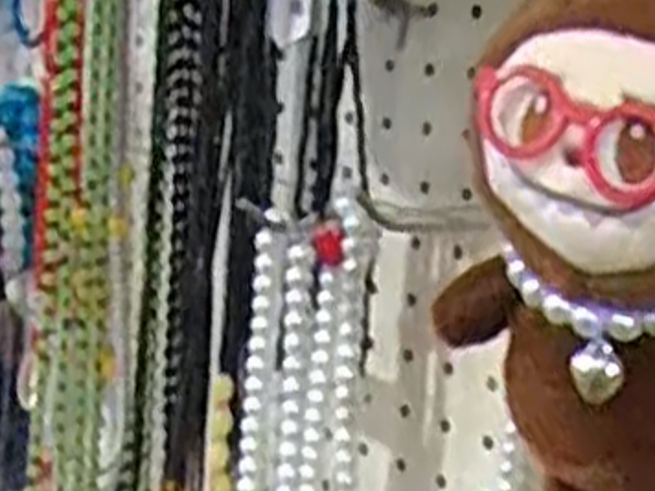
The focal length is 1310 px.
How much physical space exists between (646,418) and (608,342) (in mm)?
23

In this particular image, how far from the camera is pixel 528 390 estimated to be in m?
0.309

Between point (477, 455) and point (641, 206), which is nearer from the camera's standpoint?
point (641, 206)

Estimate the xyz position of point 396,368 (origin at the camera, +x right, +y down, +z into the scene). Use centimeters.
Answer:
(3.0, 5.4, 57.4)

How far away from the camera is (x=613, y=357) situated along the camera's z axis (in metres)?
0.283

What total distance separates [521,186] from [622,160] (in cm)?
2.6

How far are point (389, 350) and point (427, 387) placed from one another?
0.024 meters

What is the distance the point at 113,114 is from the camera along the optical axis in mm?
631

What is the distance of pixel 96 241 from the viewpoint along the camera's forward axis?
0.621 m

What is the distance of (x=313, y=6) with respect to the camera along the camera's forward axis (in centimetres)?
48.7

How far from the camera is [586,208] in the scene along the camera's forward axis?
0.268m

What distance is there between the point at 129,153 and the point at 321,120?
150 millimetres

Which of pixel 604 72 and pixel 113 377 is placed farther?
pixel 113 377

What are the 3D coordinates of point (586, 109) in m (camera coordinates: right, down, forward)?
(0.053, -0.028, 0.266)

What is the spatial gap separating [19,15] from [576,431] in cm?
56.2

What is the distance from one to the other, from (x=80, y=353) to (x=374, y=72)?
205 mm

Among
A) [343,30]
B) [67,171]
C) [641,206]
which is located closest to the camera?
[641,206]

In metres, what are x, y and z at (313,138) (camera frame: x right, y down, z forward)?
(-0.006, -0.044, 0.536)

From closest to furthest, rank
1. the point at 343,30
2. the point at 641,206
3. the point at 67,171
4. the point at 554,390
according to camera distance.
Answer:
the point at 641,206, the point at 554,390, the point at 343,30, the point at 67,171

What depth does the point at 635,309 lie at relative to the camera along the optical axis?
0.277 m

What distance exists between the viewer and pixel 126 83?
2.060 feet

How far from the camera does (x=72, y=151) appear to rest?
618 millimetres

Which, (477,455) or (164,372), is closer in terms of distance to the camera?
(477,455)
